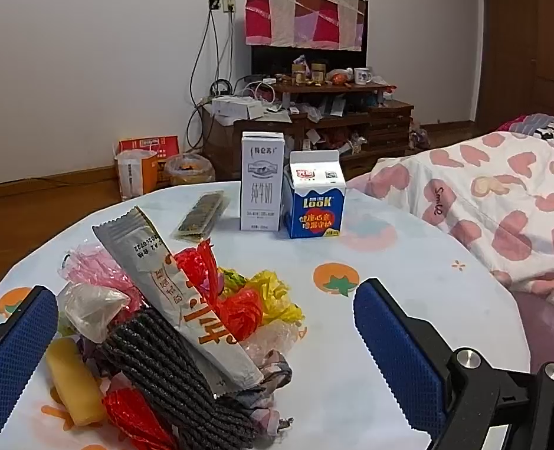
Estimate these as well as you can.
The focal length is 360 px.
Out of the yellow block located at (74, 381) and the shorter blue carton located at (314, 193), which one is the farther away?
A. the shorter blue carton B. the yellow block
A.
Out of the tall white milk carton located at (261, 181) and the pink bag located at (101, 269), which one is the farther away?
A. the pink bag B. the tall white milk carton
B.
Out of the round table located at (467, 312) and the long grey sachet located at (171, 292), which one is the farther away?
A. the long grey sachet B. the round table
B.
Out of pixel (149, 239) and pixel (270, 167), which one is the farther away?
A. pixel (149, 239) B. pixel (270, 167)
B.
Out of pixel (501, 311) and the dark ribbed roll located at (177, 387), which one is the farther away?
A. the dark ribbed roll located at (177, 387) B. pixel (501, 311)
B.
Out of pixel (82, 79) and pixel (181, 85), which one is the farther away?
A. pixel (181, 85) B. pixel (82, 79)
A.
